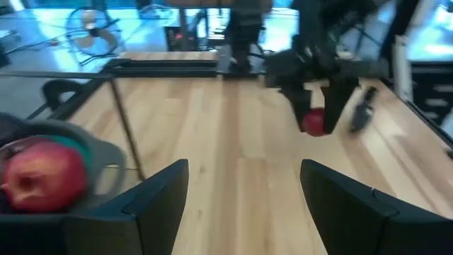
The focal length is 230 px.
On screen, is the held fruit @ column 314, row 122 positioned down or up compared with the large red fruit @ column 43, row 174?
Up

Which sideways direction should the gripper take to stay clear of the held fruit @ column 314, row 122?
Left

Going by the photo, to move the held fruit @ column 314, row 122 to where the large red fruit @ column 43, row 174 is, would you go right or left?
Left

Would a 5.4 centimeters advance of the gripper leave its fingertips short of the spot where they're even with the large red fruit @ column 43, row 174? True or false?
False

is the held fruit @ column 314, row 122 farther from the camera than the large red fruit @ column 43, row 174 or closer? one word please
Farther

